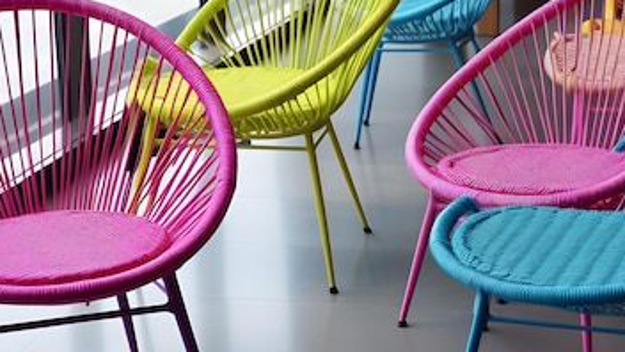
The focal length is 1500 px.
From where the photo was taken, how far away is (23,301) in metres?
2.26

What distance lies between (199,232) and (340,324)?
3.07 ft

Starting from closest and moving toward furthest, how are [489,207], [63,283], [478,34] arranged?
[63,283] < [489,207] < [478,34]

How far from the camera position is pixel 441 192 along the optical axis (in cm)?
287

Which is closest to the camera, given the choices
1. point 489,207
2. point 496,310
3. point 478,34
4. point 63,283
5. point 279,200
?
point 63,283

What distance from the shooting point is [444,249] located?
94.9 inches

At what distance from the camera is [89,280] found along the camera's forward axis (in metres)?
2.29

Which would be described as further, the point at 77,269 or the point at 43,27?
the point at 43,27

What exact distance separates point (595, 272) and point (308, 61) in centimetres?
167

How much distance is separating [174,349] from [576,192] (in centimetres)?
91

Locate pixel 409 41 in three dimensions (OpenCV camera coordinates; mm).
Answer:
(298, -412, 4610)

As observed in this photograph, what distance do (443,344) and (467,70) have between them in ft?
1.89

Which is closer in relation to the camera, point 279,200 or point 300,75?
point 300,75

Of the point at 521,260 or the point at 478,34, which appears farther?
the point at 478,34

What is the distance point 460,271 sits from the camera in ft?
7.63

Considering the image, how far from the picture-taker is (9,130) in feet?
15.4

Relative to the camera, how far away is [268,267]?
3609 millimetres

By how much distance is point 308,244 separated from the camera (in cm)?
377

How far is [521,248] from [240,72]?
144cm

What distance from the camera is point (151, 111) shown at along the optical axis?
10.6ft

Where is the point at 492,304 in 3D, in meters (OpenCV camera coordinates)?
(0.41, 0.29, 3.36)

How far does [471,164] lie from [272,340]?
0.57 metres

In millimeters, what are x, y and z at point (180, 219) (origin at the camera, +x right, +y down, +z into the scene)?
(-228, 75, 2591)
